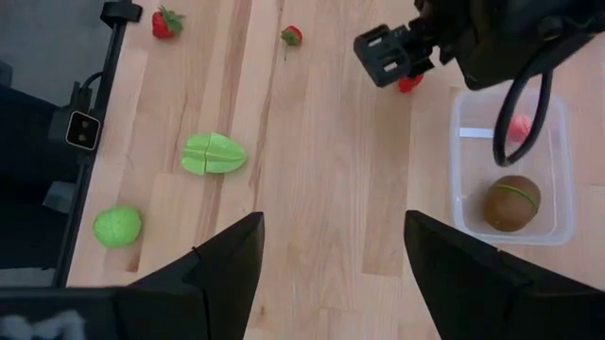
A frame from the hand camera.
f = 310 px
Does moving the strawberry at (x=166, y=20) a short way to the left in the image take it farther from the brown oval fruit at (x=511, y=204)?
Yes
A robot computes the horizontal offset from the strawberry at (x=166, y=20) to the brown oval fruit at (x=511, y=204) in image pixels, with x increasing rightward. Is that offset positive or negative?
Positive
Which side of the photo, bottom or top, should a crop start from so that the strawberry at (x=166, y=20) disappears before the brown oval fruit at (x=511, y=204)?
Top
